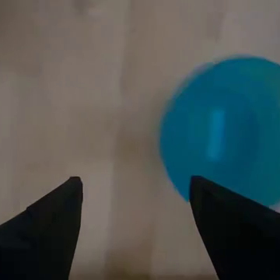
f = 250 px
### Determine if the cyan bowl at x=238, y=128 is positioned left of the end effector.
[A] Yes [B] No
B

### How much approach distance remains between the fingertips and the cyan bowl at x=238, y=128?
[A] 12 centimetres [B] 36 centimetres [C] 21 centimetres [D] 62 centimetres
A

